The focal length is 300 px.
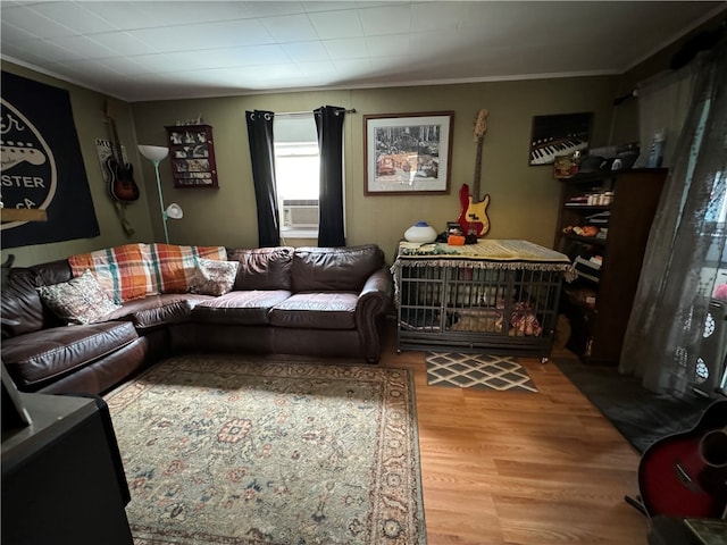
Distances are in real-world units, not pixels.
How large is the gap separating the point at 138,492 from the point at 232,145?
2967 millimetres

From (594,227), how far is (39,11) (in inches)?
157

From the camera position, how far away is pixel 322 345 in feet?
7.88

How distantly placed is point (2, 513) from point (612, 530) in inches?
73.2

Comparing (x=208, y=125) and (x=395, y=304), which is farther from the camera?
(x=208, y=125)

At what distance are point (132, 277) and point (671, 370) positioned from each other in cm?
415

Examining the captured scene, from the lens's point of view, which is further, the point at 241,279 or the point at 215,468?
the point at 241,279

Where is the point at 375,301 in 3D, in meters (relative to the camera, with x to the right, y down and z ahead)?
(0.09, 0.22, 2.27)

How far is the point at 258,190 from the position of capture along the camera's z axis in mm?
3135

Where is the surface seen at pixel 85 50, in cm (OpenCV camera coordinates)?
(-203, -163, 219)

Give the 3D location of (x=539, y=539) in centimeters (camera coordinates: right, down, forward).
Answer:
(68, 104, 116)

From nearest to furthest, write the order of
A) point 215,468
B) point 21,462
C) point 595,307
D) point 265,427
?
point 21,462
point 215,468
point 265,427
point 595,307

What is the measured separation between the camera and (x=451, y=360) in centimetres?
245

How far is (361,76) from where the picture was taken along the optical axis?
2.67m

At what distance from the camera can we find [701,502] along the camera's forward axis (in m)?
1.04

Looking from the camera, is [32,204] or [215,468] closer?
[215,468]

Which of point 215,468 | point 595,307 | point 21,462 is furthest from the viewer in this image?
point 595,307

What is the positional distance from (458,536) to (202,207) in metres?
3.53

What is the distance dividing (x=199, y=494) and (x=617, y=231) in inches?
117

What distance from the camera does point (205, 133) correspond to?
3.09 metres

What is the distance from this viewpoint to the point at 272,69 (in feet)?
8.26

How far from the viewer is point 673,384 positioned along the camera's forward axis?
1.90m

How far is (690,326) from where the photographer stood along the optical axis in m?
1.76
